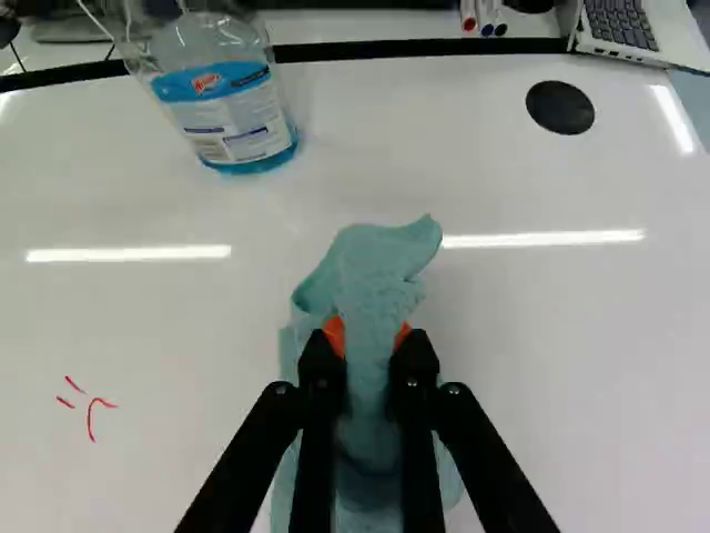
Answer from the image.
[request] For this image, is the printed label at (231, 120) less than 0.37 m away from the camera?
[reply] yes
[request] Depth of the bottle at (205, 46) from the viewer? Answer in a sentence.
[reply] Looking through the camera, the bottle at (205, 46) is about 0.191 m away.
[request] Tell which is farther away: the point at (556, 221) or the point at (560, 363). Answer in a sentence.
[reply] Seen from the camera, of the point at (556, 221) and the point at (560, 363) the further one is the point at (556, 221).
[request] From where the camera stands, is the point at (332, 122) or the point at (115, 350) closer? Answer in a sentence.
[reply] In the depth comparison of the point at (332, 122) and the point at (115, 350), the closer one is the point at (115, 350).
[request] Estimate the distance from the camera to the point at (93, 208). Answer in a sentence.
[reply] The depth at the point at (93, 208) is 0.283 m.
